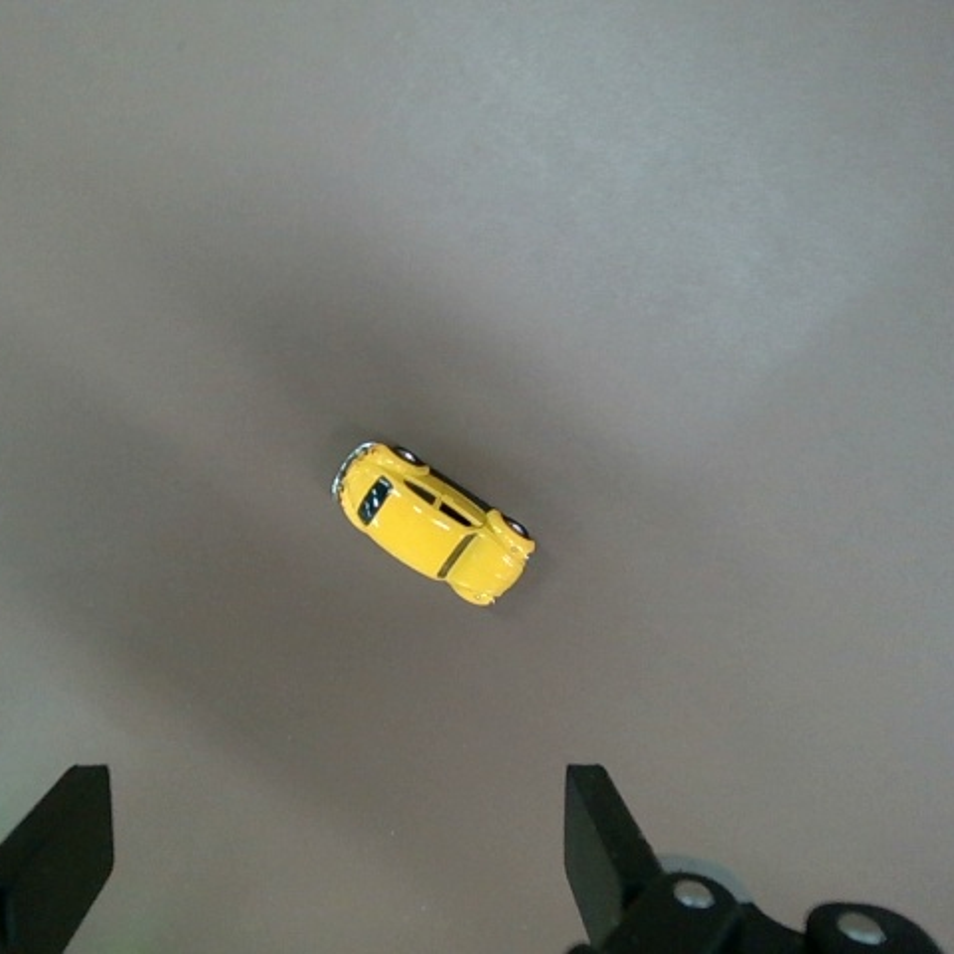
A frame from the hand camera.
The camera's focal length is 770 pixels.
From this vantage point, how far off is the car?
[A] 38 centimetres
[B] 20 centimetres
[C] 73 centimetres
[A]
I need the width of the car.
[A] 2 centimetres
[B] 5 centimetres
[B]
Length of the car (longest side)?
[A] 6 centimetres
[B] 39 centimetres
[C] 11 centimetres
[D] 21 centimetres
[C]
